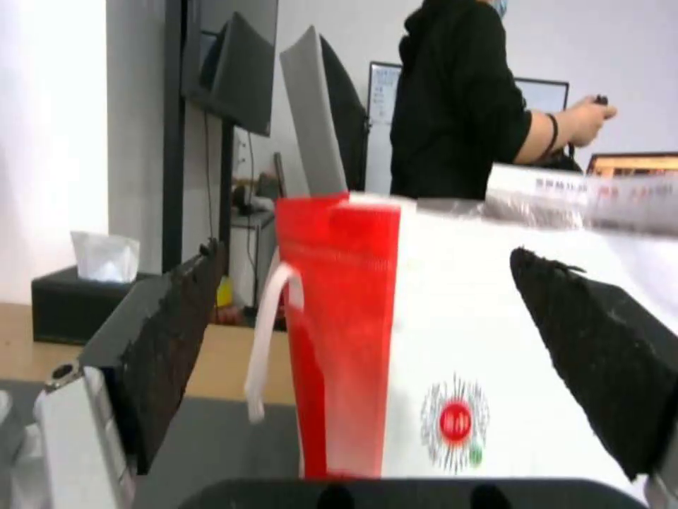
[request] How far away does the surface at [194, 155] sit from the point where this was shot? Report lengths in centimeters. Digits only.
[reply] 117.9
[request] Give the depth of the surface at [172, 69] relative to the camera. Report lengths in centimeters. Digits only.
[reply] 88.6
[request] From the camera's point of view, which is nearer: the surface at [206, 267] or the surface at [316, 97]?
[reply] surface at [206, 267]
[request] Would the surface at [662, 117] be farther from the viewpoint than the surface at [175, 253]? Answer yes or no.
[reply] yes
[request] I want to know how far the surface at [37, 167] is from the camera. Report lengths in centimeters. Digits only.
[reply] 75.0
